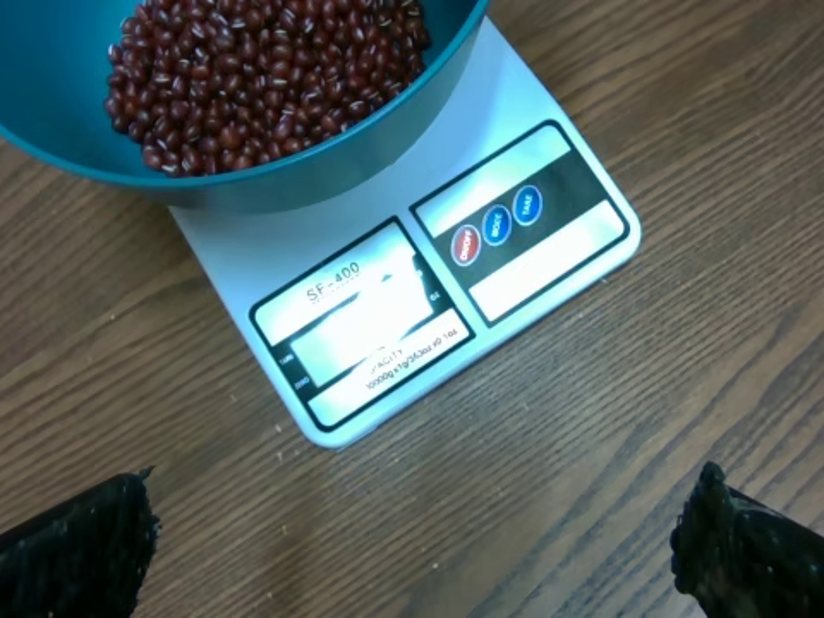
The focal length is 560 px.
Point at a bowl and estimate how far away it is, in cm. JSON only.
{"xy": [18, 50], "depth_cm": 17.4}
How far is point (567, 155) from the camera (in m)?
0.218
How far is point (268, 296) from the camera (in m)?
0.213
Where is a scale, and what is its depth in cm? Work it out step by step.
Location: (380, 284)
Opposite edges: (245, 337), (573, 128)
Span in the image = sqrt((573 - 245)^2 + (337 - 128)^2) = 389 px
True span ≈ 15.1 cm
Distance = focal length * true span / span in the image = 560 * 15.1 / 389 = 21.7 cm
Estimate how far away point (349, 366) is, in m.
0.208
